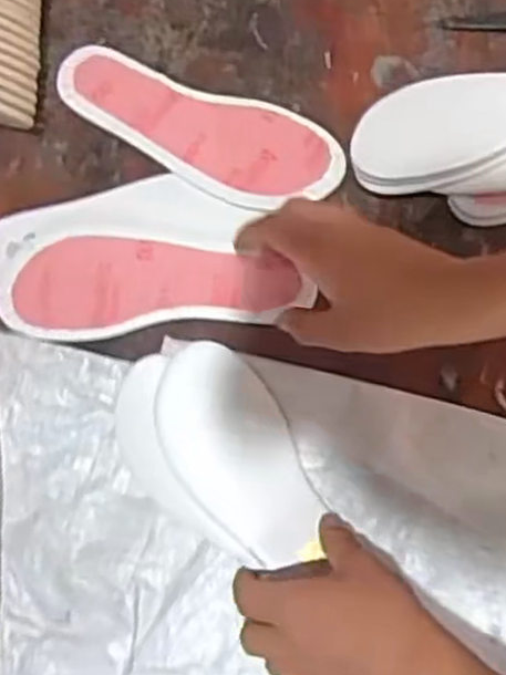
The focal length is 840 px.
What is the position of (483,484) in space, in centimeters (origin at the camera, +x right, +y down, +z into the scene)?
(15.7, 10.0, 56.4)

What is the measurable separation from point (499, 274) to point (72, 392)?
12.04 inches

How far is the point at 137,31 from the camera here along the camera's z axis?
0.632 meters

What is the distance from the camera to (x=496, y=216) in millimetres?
590

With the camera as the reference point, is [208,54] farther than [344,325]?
Yes

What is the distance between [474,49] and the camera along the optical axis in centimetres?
62.0

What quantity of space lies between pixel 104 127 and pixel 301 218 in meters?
0.199

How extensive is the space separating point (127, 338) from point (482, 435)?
256 mm

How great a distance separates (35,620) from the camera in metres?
0.567

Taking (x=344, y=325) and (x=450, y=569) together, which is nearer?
(x=344, y=325)

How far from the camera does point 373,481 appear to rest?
575 millimetres

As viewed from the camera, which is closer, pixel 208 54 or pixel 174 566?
pixel 174 566

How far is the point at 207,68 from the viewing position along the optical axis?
2.050ft

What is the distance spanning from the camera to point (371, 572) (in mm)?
481

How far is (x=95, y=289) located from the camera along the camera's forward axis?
1.946 ft

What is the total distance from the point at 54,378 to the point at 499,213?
0.336 metres

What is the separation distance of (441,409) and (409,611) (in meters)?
0.168

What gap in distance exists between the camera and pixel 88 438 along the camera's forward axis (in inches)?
23.17

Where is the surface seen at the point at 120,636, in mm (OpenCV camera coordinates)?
(-85, 194, 558)

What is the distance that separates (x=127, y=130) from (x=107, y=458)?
236 millimetres

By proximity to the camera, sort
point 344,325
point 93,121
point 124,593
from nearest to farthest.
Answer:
point 344,325 → point 124,593 → point 93,121

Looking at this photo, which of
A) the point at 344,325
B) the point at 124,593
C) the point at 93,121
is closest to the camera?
the point at 344,325

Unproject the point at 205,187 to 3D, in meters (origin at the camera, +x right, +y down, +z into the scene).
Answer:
(-0.033, -0.108, 0.597)
